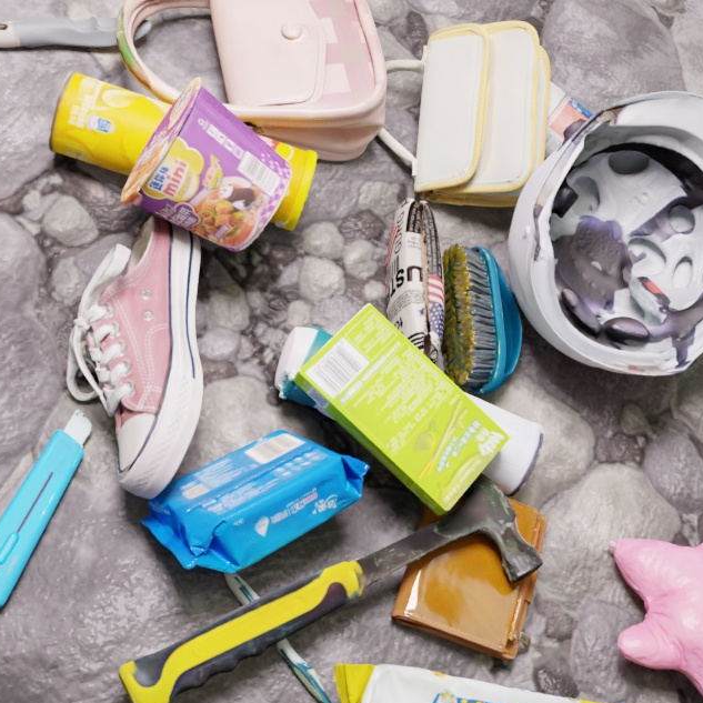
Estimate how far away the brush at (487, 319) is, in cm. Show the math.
Edge pixels: (481, 246), (483, 394)
True size across the line of sight: about 13.3 cm
Apparent size = sqrt((483 - 481)^2 + (394 - 246)^2) = 148 px
Focal length: about 1020 px
Distance from the camera = focal length * true size / apparent size = 1020 * 13.3 / 148 = 91.7 cm
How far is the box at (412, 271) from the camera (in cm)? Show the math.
Edge pixels: (415, 196), (415, 346)
True size across the line of sight: about 13.2 cm
Apparent size = 346 - 196 = 150 px
Distance from the camera = focal length * true size / apparent size = 1020 * 13.2 / 150 = 89.8 cm
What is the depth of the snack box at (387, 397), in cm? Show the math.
Edge pixels: (329, 339), (476, 479)
True size across the line of sight: about 15.8 cm
Apparent size = sqrt((476 - 329)^2 + (479 - 339)^2) = 203 px
Distance from the camera = focal length * true size / apparent size = 1020 * 15.8 / 203 = 79.4 cm
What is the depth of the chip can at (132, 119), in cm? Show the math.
Edge pixels: (55, 108), (309, 193)
True size across the line of sight: about 22.7 cm
Apparent size = sqrt((309 - 55)^2 + (193 - 108)^2) = 268 px
Distance from the camera = focal length * true size / apparent size = 1020 * 22.7 / 268 = 86.4 cm
